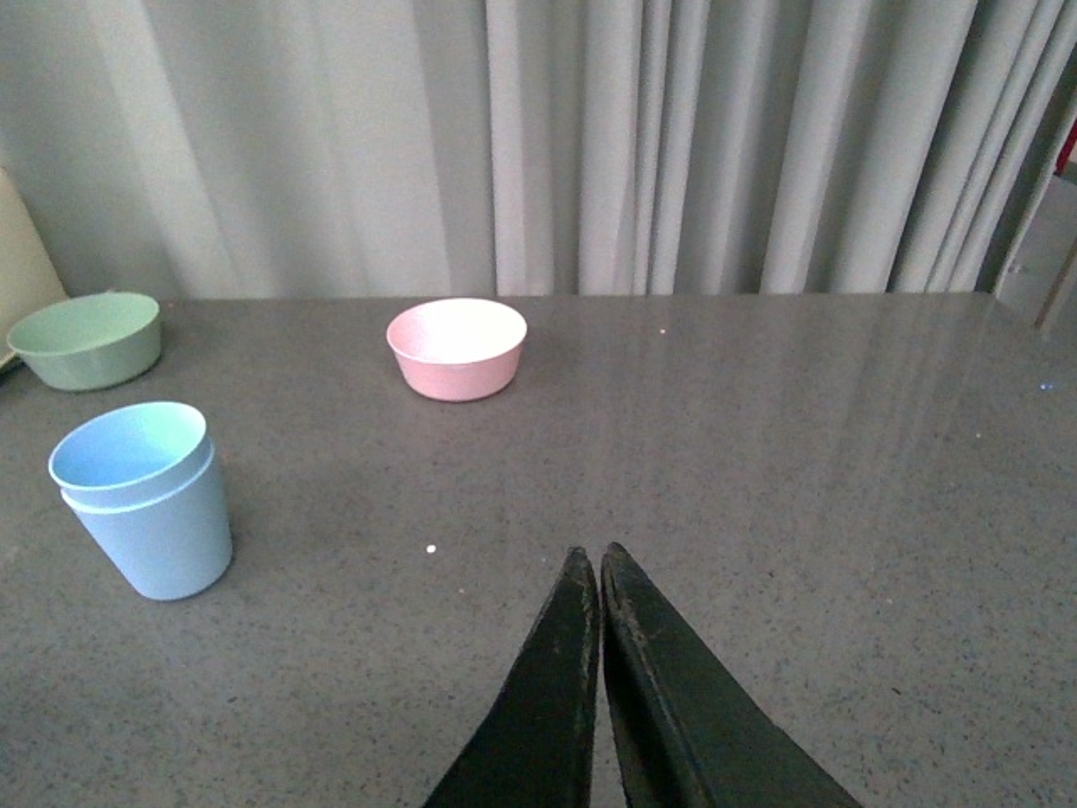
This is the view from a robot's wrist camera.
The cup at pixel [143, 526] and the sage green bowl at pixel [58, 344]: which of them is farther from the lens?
sage green bowl
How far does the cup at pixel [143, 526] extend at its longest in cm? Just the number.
11.3
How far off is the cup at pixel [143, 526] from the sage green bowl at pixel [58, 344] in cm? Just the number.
39.1
